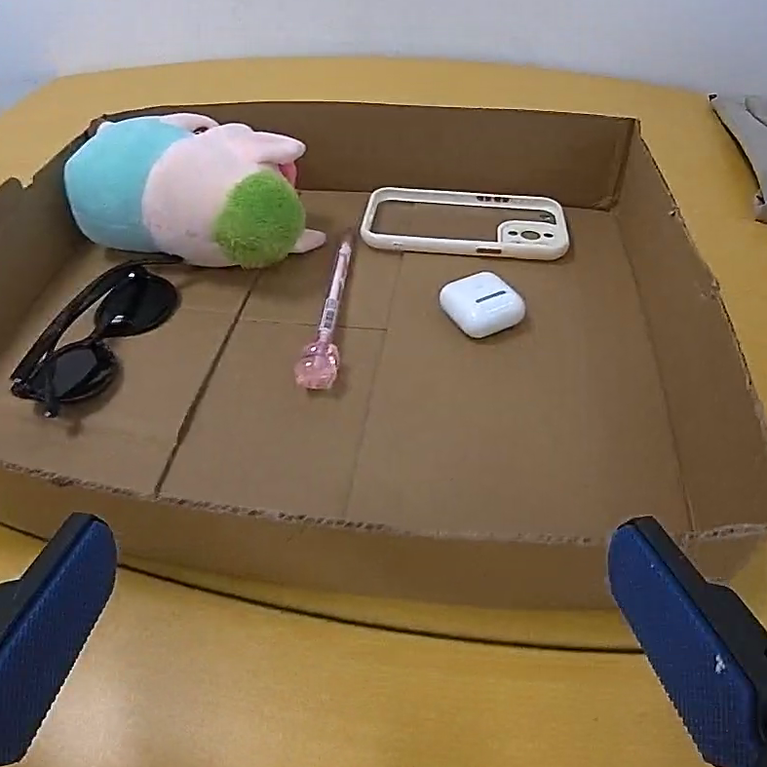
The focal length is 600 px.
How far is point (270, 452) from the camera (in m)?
0.302
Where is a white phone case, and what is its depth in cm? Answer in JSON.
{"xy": [541, 238], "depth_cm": 42.3}
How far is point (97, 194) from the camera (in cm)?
38.2
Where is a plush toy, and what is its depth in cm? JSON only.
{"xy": [183, 184], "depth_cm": 36.4}
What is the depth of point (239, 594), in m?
0.248
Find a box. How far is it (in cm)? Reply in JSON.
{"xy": [459, 471], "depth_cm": 29.0}
